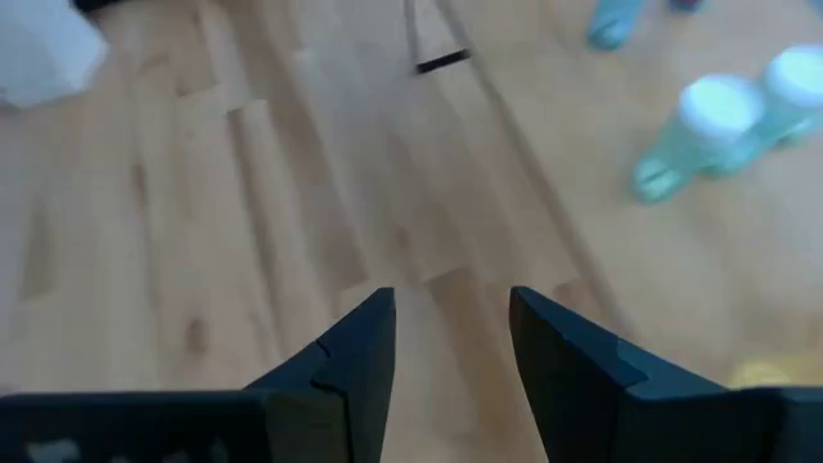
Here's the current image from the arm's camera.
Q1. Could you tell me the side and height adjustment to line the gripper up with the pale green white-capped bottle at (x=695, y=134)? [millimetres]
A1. right: 95, up: 35

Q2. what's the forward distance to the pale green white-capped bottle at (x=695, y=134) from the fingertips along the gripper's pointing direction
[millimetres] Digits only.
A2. 66

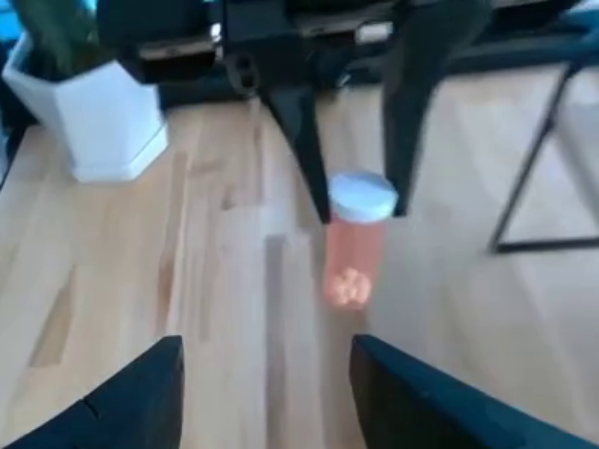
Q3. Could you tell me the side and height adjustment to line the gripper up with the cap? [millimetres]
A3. right: 41, up: 15

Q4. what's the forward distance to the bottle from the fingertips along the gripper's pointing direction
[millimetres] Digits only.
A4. 98

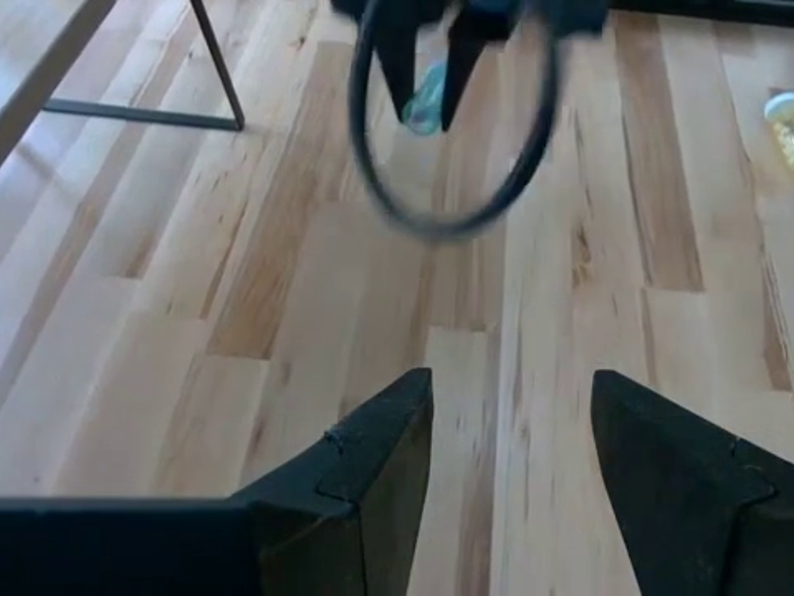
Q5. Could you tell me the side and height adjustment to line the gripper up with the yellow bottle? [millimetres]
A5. right: 241, up: 40

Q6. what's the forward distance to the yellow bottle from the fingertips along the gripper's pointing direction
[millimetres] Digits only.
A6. 344

